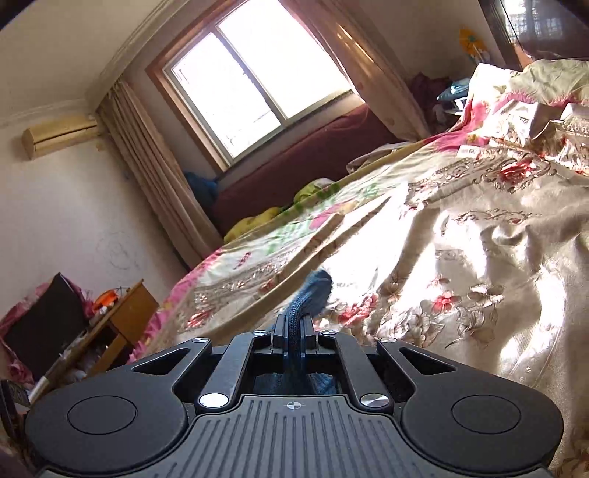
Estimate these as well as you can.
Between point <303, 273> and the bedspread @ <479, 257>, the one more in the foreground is the bedspread @ <479, 257>.
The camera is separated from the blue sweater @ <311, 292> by fourteen centimetres.
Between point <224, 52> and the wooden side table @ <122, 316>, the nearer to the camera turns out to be the wooden side table @ <122, 316>.
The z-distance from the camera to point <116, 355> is one hundred nineteen centimetres.
